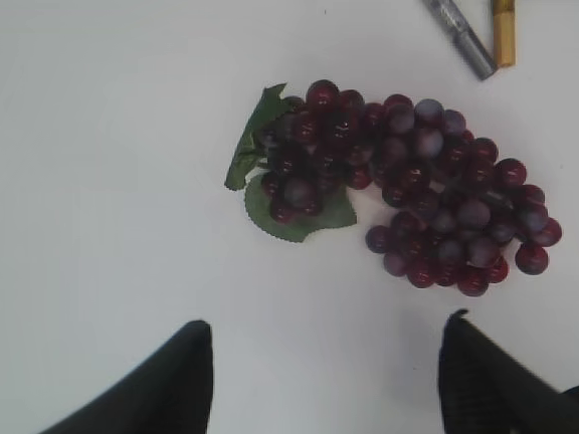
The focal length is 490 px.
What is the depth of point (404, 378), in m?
0.332
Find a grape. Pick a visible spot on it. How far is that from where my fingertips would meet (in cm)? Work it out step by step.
Where the fingertips would meet: at (326, 355), depth ≈ 12.0 cm
Grape: at (532, 258), depth ≈ 28.9 cm
Forward = object depth − fingertip depth = 28.9 − 12.0 = 16.9 cm
Right of the fingertips ≈ 12.3 cm
Down from the fingertips ≈ -1.2 cm
Distance = √(forward² + right² + down²) = √(16.9² + 12.3² + (-1.2)²) = 20.9 cm
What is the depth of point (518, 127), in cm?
31.9
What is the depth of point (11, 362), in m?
0.372
